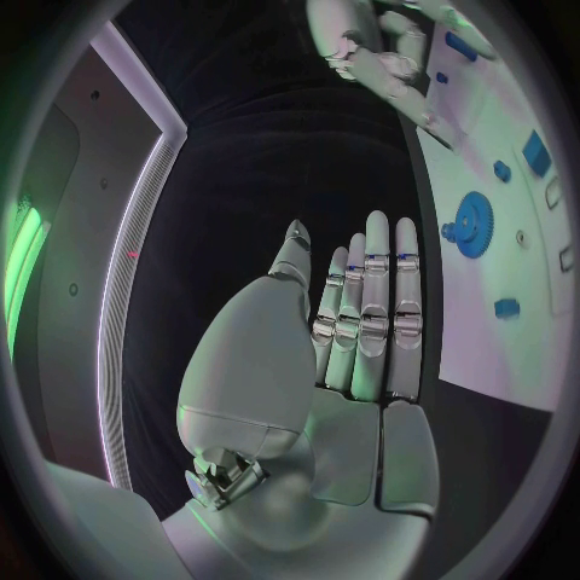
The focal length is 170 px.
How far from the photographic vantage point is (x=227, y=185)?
74.0 cm

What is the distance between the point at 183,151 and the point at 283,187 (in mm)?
1049

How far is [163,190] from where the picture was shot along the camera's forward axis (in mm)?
923

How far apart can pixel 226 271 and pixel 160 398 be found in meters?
0.648

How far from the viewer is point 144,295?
0.759 metres

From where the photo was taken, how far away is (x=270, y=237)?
24.43 inches

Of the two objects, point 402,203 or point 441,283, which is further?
point 402,203

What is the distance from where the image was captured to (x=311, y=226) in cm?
58.9

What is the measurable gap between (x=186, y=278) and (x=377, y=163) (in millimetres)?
966

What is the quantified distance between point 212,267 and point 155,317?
1.438ft

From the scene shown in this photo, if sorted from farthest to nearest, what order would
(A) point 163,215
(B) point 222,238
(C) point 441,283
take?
1. (A) point 163,215
2. (B) point 222,238
3. (C) point 441,283

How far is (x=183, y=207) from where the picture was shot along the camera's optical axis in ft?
2.640

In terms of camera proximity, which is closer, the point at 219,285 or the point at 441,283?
the point at 441,283

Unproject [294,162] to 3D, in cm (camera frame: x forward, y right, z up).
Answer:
(67.5, 0.5, 47.1)

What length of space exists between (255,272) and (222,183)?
478mm

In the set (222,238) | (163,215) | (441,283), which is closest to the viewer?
(441,283)

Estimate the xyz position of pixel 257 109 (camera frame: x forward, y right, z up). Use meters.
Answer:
(0.853, -0.238, 0.987)

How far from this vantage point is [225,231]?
0.682 m

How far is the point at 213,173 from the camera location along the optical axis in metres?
0.794

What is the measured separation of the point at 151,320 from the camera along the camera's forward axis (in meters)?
0.708

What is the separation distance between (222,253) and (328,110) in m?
0.871

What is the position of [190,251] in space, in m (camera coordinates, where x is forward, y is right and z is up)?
(0.717, -0.504, 0.155)

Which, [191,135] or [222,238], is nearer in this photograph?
[222,238]
